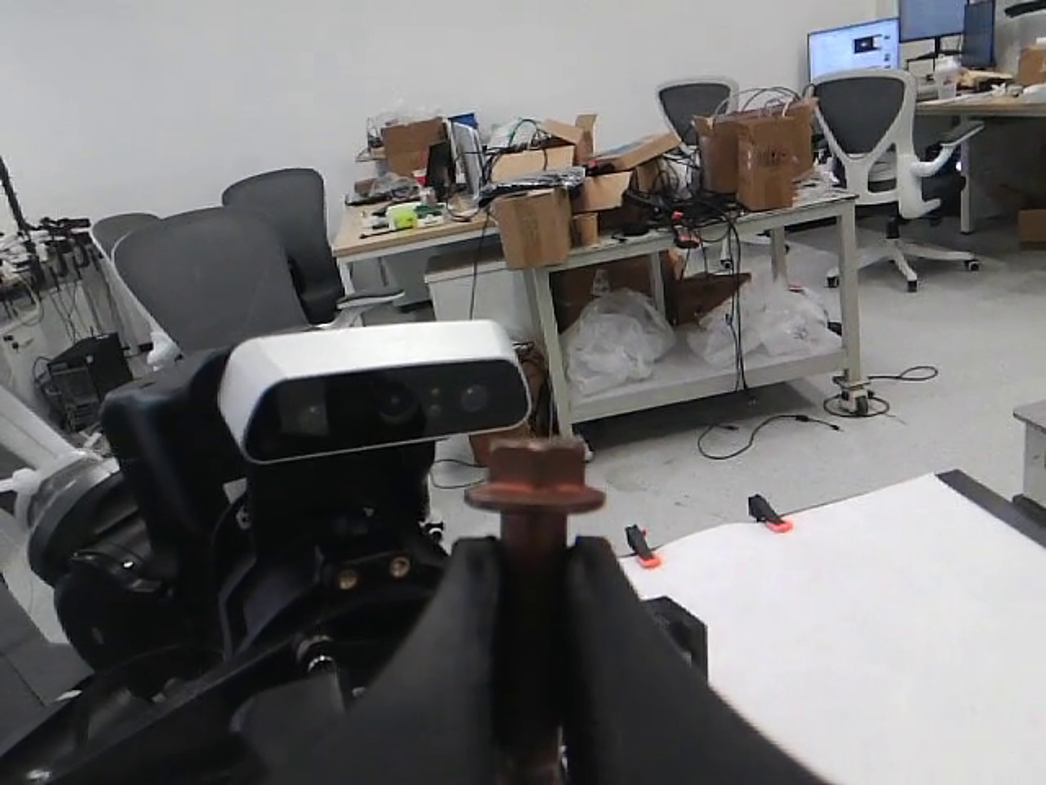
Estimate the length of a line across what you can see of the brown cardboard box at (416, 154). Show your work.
Real span ≈ 20.4 cm
Edge pixels: (412, 123), (419, 172)
Span in pixels = √((419 - 412)² + (172 - 123)²) = 49 px
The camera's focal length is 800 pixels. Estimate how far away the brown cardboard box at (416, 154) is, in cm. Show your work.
Depth = focal length × real span / span in pixels = 800 × 20.4 / 49 = 333.1 cm
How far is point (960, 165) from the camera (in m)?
3.242
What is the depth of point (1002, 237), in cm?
341.6
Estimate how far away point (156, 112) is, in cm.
339.4
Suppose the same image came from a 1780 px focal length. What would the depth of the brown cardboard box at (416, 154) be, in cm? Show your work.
Depth = focal length × real span / span in pixels = 1780 × 20.4 / 49 = 741.1 cm
